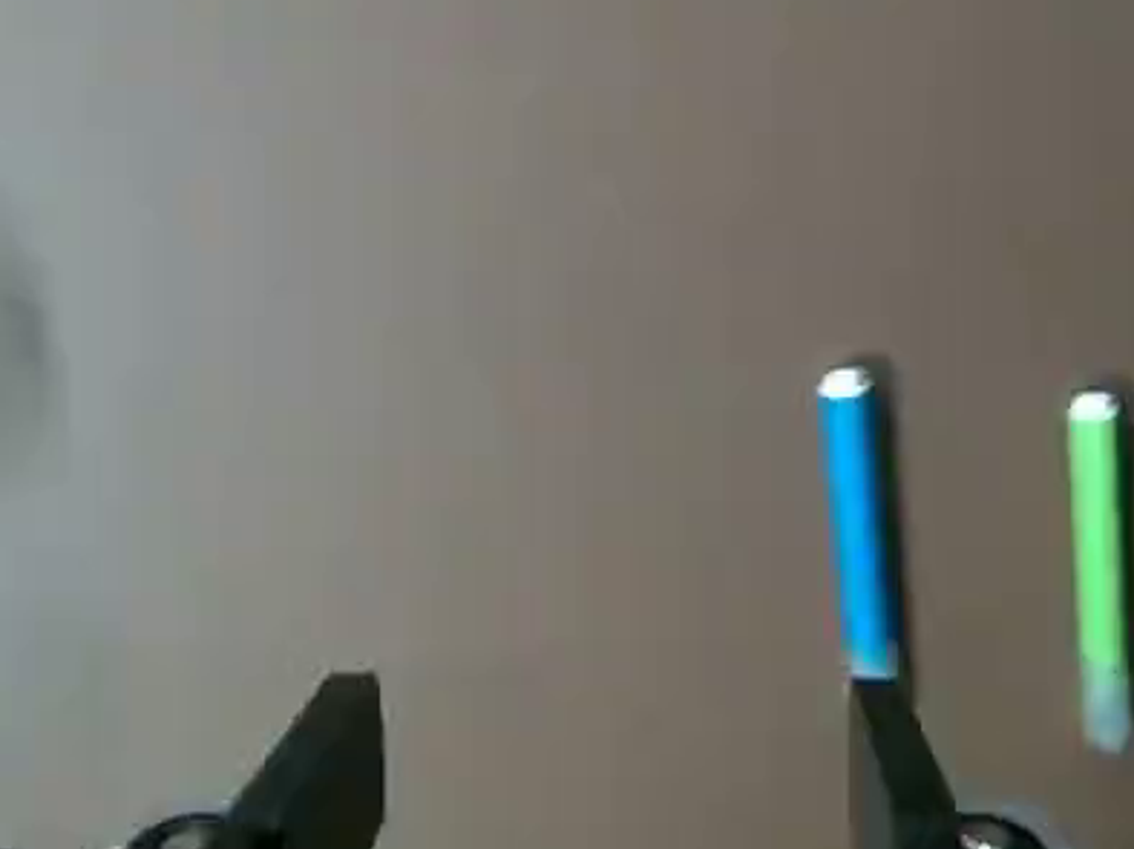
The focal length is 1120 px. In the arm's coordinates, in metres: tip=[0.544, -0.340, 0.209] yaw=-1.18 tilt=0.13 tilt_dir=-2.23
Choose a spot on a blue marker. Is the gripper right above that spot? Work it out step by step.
Blue marker: pixel (847, 389)
Going straight down, the gripper lands at: (616, 348)
Offset right in the picture ≈ 0.074 m
Offset up in the picture ≈ -0.015 m
Picture right, in the arm's axes = (cos(yaw), sin(yaw)) = (cos(-1.18), sin(-1.18)) = (0.381, -0.925)
Picture up, in the arm's axes = (-sin(yaw), cos(yaw)) = (0.925, 0.381)
Move = offset right × picture right + offset up × picture up = 0.074 × (0.381, -0.925) + (-0.015) × (0.925, 0.381) = (0.014, -0.074) m
Goal = tip + move = (0.544, -0.340) + (0.014, -0.074) = (0.558, -0.414) m
Distance to move = √(0.014² + (-0.074)²) = 0.075 m
Lined up (within 0.02 m)? 0.075 ≥ 0.02, so no
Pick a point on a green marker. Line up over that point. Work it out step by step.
Green marker: pixel (1098, 467)
Going straight down, the gripper lands at: (616, 348)
Offset right in the picture ≈ 0.157 m
Offset up in the picture ≈ -0.043 m
Picture right, in the arm's axes = (cos(yaw), sin(yaw)) = (cos(-1.18), sin(-1.18)) = (0.381, -0.925)
Picture up, in the arm's axes = (-sin(yaw), cos(yaw)) = (0.925, 0.381)
Move = offset right × picture right + offset up × picture up = 0.157 × (0.381, -0.925) + (-0.043) × (0.925, 0.381) = (0.020, -0.162) m
Goal = tip + move = (0.544, -0.340) + (0.020, -0.162) = (0.564, -0.502) m
Distance to move = √(0.020² + (-0.162)²) = 0.163 m
Already lined up (within 0.02 m)? 0.163 ≥ 0.02, so no
